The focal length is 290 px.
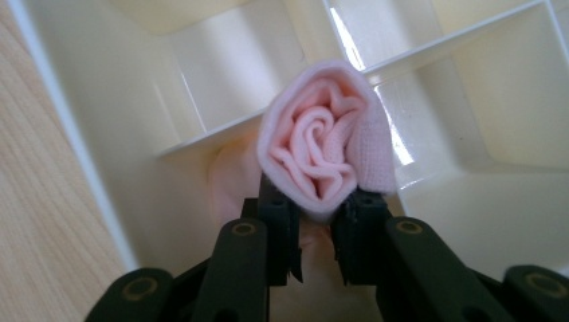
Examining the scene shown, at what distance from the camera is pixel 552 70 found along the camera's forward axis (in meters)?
0.097

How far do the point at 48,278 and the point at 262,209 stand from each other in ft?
0.429

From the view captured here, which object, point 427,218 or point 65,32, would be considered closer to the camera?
point 65,32

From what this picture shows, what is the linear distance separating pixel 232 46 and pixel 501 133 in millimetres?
126

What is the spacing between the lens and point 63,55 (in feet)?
0.223

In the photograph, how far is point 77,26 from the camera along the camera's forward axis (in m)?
0.079

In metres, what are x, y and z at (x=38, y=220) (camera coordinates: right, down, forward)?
(-0.116, 0.028, 0.137)

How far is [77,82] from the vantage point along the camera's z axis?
69 millimetres

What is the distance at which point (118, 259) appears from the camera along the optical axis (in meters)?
0.138

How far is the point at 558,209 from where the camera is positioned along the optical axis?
0.438 ft

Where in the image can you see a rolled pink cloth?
(325,152)

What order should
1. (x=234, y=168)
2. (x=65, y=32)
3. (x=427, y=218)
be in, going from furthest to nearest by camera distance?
1. (x=427, y=218)
2. (x=234, y=168)
3. (x=65, y=32)

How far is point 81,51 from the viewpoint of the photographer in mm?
76

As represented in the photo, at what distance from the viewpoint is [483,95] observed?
12.7 cm

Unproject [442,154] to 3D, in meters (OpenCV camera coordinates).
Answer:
(0.075, -0.003, 0.137)

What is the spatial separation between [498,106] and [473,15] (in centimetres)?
3.9

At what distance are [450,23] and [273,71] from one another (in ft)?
0.269

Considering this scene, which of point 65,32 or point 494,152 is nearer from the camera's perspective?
point 65,32
